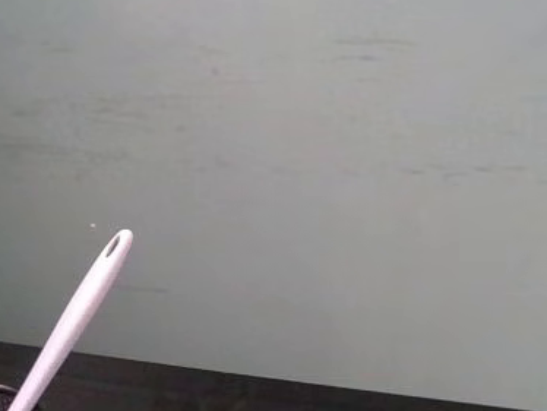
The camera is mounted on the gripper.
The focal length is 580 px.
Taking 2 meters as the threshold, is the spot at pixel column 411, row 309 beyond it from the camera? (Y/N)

N.

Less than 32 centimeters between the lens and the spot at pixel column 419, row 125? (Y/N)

N.

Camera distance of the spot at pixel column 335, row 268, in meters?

From where the picture was taken, the spot at pixel column 335, row 268 is about 0.772 meters away.

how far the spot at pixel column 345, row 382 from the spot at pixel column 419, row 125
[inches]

The real-world distance between the spot at pixel column 345, row 382 and the spot at pixel column 419, row 125 is approximately 14.3 inches.

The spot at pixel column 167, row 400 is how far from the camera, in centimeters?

From the viewpoint of this photo, the spot at pixel column 167, row 400 is 43.5 centimeters away.

